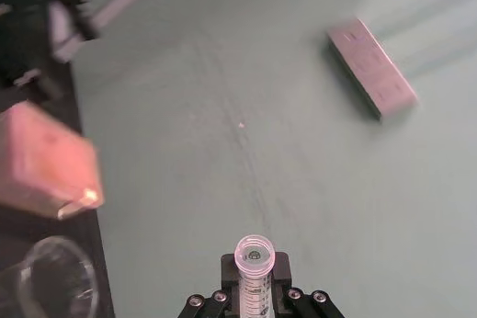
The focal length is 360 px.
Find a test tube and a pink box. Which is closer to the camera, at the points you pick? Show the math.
Test tube: at (255, 251), depth ~ 14.8 cm
Pink box: at (36, 166), depth ~ 33.2 cm
Compare the depths: 14.8 < 33.2
Closer to the camera: test tube
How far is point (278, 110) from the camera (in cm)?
87.4
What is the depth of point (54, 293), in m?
0.174
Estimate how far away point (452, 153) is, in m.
0.735
